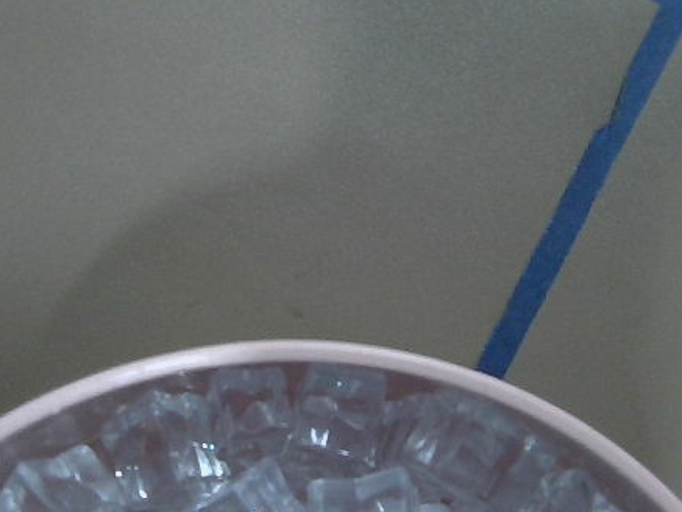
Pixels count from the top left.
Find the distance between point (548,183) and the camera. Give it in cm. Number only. 22.6
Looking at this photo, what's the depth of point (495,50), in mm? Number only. 222
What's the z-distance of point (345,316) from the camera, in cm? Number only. 22.4
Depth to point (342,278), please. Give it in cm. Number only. 22.3
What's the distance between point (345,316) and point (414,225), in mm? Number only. 35
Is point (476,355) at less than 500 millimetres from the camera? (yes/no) yes
